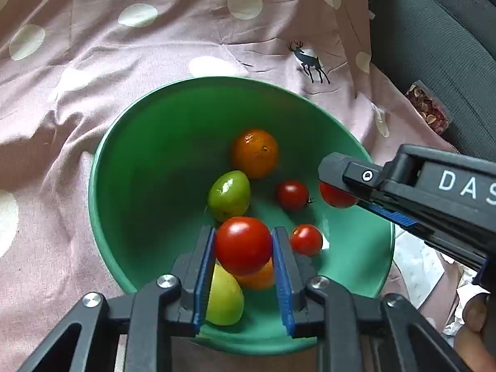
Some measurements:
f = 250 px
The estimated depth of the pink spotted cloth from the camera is 308 mm.
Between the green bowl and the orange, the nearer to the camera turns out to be the green bowl.
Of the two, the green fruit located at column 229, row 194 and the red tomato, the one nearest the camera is the red tomato.
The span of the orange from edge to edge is 41 mm.
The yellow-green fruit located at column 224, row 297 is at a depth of 141 mm.
